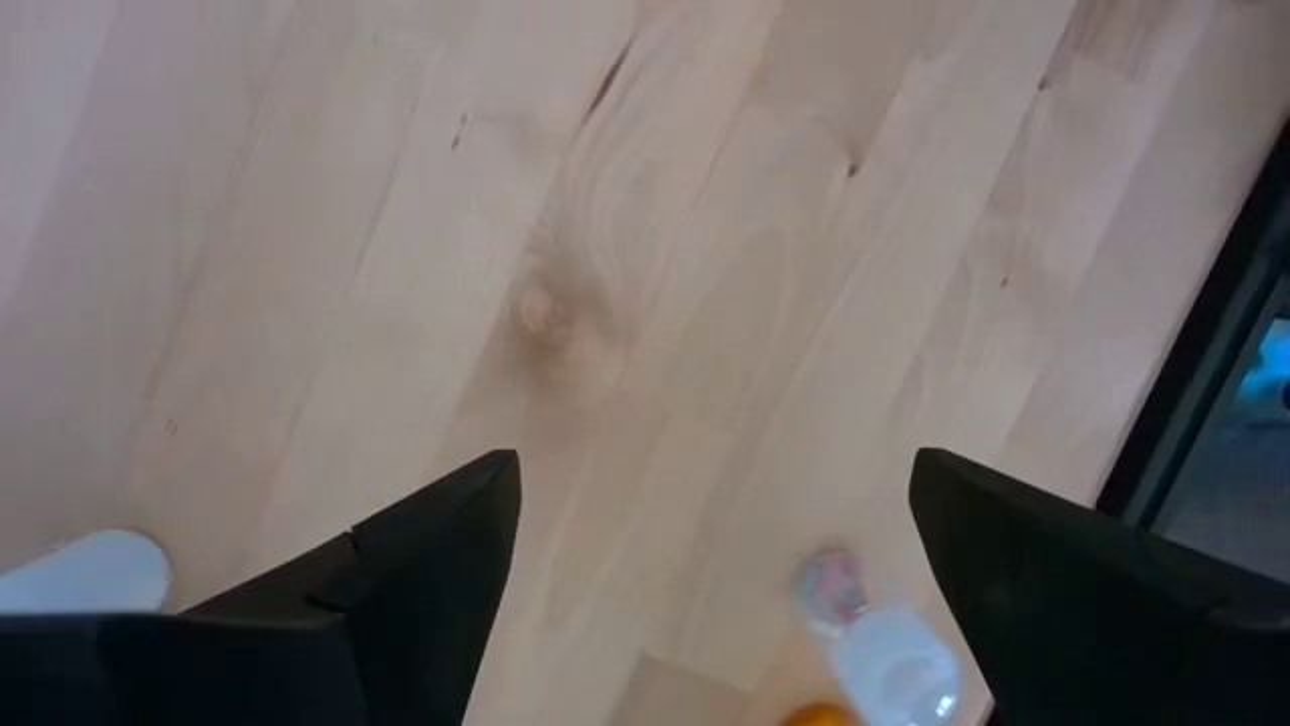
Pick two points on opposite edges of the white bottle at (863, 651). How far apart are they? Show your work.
Real size ~ 3.0 cm
Opposite edges: (835, 674), (914, 612)
Size in pixels = sqrt((914 - 835)**2 + (674 - 612)**2) = 100 px
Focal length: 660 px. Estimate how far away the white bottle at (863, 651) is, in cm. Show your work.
Distance = focal length * real size / size in pixels = 660 * 3.0 / 100 = 19.8 cm
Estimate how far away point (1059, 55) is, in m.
0.229
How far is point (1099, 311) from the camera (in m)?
0.242
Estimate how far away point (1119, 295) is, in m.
0.242
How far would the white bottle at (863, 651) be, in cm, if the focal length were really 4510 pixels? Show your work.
Distance = focal length * real size / size in pixels = 4510 * 3.0 / 100 = 135.3 cm
